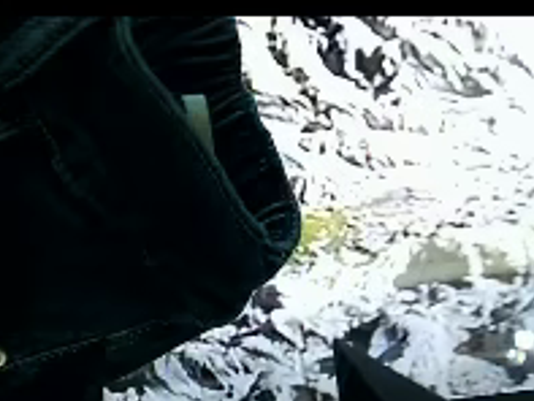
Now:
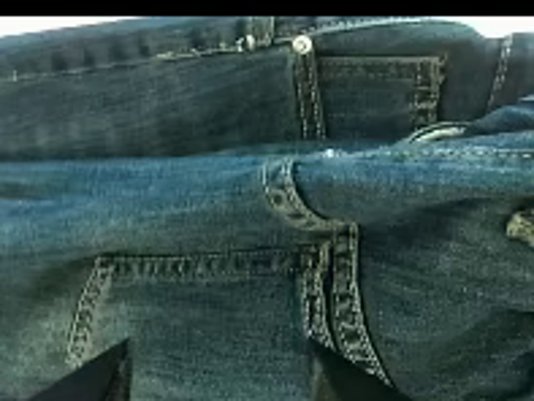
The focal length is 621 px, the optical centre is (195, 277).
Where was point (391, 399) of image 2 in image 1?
on the gripper
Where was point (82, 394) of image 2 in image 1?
on the gripper
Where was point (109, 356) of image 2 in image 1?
on the gripper
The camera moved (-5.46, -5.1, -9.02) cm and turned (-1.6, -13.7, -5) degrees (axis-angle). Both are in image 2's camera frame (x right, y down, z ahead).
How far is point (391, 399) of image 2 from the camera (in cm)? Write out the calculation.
Match in image 1: it moves with the camera, so can't triangulate
Estimated depth: about 12.6 cm
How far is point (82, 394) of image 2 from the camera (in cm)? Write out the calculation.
Match in image 1: it moves with the camera, so can't triangulate
Estimated depth: about 12.8 cm
